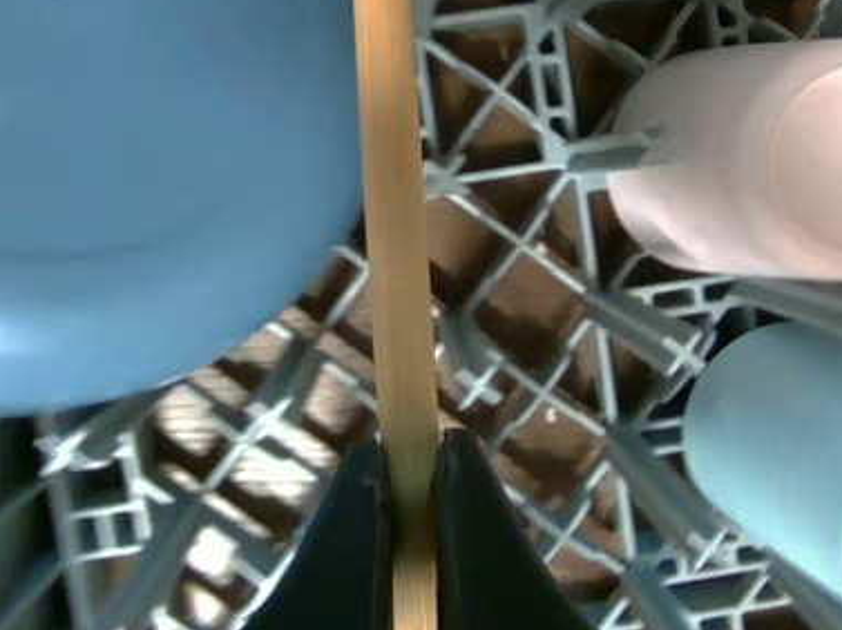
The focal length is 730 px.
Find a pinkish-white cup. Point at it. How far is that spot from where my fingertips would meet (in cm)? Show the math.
Where the fingertips would meet: pixel (418, 492), depth ≈ 9.5 cm
Pinkish-white cup: pixel (800, 177), depth ≈ 16.5 cm
Ahead = object depth − fingertip depth = 16.5 − 9.5 = 7.0 cm
Right of the fingertips ≈ 8.7 cm
Down from the fingertips ≈ -4.6 cm
Total distance = √(ahead² + right² + down²) = √(7.0² + 8.7² + (-4.6)²) = 12.1 cm
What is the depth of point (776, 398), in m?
0.216
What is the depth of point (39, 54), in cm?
15.4
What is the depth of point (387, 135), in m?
0.091
